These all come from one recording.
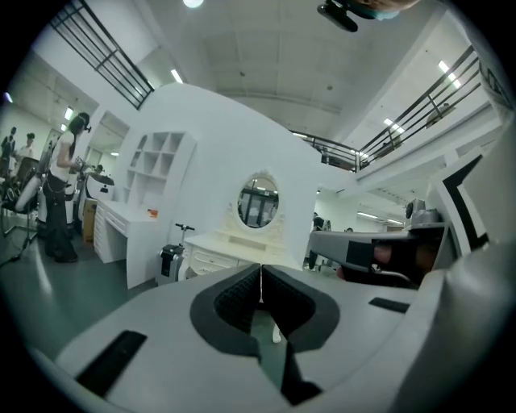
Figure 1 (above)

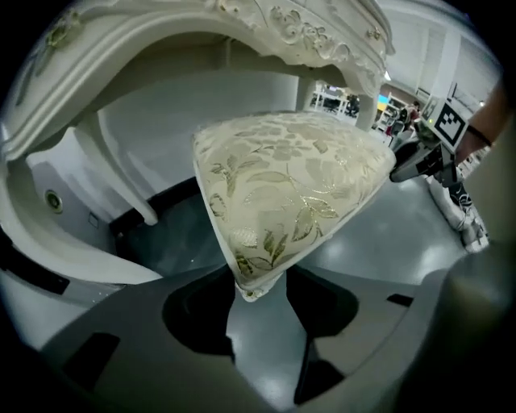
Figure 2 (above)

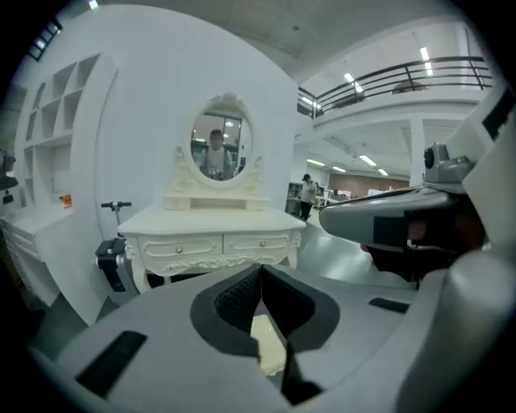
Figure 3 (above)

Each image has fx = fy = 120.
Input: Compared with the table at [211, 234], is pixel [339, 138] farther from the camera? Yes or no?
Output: Yes.
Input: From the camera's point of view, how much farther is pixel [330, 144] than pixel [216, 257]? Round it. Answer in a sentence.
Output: Relative to the camera, pixel [330, 144] is deeper than pixel [216, 257] by 298 cm.
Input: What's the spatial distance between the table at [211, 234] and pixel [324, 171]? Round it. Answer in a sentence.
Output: The Euclidean distance from the table at [211, 234] to pixel [324, 171] measures 594 cm.
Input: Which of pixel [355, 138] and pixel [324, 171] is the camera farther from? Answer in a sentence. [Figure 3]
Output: Of pixel [355, 138] and pixel [324, 171], the one farther from the camera is pixel [324, 171].
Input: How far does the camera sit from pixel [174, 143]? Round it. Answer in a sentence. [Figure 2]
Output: The scene depth at pixel [174, 143] is 41 cm.
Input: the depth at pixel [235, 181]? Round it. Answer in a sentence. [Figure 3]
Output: The distance between the lens and pixel [235, 181] is 89 cm.
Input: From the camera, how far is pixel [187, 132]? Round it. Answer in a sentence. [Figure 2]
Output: Pixel [187, 132] lies at roughly 42 cm from the camera.
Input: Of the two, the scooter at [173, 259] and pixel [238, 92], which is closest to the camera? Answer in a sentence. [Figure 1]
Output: From the camera's viewpoint, the closer of the scooter at [173, 259] and pixel [238, 92] is the scooter at [173, 259].
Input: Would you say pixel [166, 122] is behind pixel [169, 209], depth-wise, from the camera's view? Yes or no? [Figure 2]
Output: No.
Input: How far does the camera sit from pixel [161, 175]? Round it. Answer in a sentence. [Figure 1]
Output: The photo places pixel [161, 175] at a depth of 120 cm.
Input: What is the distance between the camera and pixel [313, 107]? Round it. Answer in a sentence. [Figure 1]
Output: The distance from the camera to pixel [313, 107] comes out to 408 cm.
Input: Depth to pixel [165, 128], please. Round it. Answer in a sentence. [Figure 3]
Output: From the lens, pixel [165, 128] is about 62 cm away.
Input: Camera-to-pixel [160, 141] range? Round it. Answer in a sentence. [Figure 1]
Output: Pixel [160, 141] sits 132 cm from the camera.
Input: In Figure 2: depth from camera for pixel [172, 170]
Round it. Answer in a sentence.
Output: The photo places pixel [172, 170] at a depth of 48 cm.
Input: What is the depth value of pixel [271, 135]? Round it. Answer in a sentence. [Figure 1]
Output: The estimated depth of pixel [271, 135] from the camera is 146 cm.
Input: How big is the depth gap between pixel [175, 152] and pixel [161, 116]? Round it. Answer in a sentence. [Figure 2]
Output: Pixel [175, 152] is more remote from the camera than pixel [161, 116] by 13 cm.
